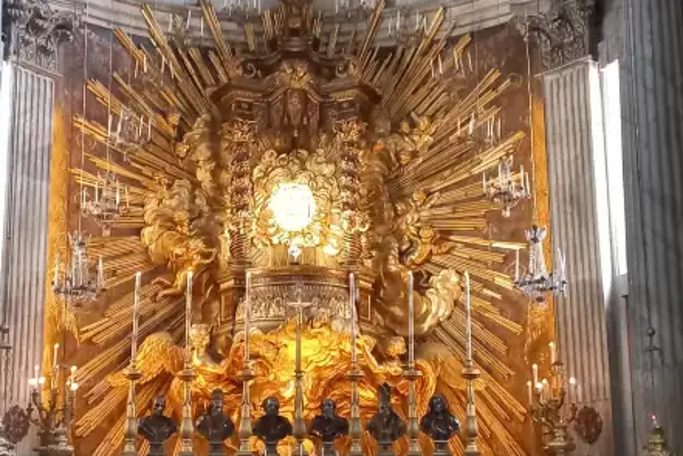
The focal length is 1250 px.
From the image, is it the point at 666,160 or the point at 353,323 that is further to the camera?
the point at 353,323

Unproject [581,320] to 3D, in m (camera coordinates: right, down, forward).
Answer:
(2.61, 1.01, 13.81)

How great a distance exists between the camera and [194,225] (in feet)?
50.7

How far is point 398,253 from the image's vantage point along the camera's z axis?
15.6 m

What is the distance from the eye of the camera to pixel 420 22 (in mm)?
16386

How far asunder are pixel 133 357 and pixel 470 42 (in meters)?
5.99

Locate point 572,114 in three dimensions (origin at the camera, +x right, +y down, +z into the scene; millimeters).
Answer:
(2630, -1301, 14496)

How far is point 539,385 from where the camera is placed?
13.9m

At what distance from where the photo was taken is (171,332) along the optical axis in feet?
49.6

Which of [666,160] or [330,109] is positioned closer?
[666,160]

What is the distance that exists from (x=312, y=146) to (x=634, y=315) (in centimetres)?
526

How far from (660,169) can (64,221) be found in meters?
6.84

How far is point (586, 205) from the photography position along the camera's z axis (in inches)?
560

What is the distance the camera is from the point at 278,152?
1552 cm

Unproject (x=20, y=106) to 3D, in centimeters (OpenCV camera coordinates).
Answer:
(-366, -139, 1411)

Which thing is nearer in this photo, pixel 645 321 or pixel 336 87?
pixel 645 321

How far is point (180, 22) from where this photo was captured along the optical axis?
633 inches

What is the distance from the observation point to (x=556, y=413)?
13.1m

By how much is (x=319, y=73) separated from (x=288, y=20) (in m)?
0.78

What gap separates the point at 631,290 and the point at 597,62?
3460 mm

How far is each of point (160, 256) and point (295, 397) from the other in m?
2.74
